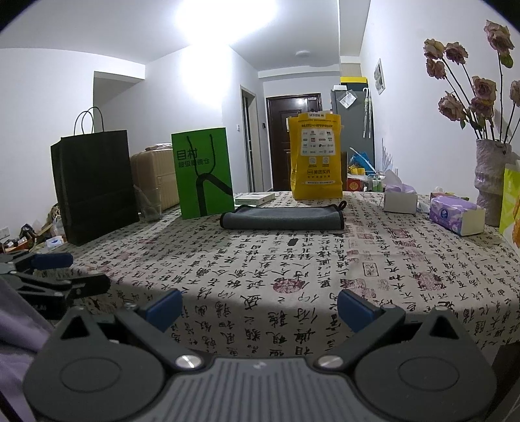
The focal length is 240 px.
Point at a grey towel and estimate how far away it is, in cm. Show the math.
Pixel: (246, 217)
Edge pixels: (220, 220), (342, 215)
Size in pixels = √((342 - 220)² + (220 - 215)²) = 122 px
Actual size ≈ 29.4 cm
Distance from the camera = focal length · actual size / size in pixels = 240 · 29.4 / 122 = 57.8 cm
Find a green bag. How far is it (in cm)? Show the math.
Pixel: (201, 157)
Edge pixels: (176, 176), (230, 170)
Size in pixels = √((230 - 176)² + (176 - 170)²) = 54 px
Actual size ≈ 17.0 cm
Distance from the camera = focal length · actual size / size in pixels = 240 · 17.0 / 54 = 75.6 cm
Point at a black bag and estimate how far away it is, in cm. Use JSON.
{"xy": [91, 164], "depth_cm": 57.5}
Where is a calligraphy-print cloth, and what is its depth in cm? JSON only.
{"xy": [260, 293], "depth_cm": 31.7}
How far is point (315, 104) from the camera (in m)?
4.481
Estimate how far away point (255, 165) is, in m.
4.525
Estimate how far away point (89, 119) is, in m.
2.313
